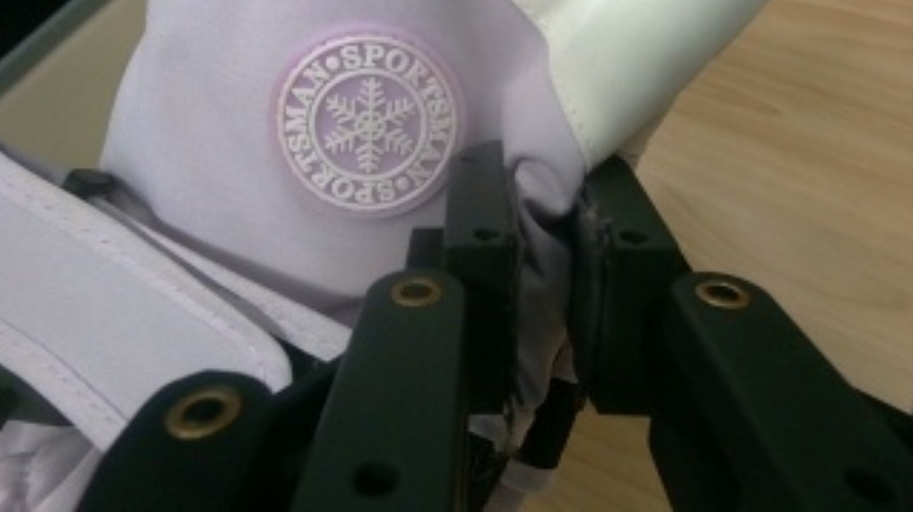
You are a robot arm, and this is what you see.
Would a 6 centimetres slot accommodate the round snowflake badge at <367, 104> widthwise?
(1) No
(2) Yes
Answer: (2) Yes
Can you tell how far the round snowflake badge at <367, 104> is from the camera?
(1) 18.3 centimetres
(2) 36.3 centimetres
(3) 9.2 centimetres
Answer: (3) 9.2 centimetres
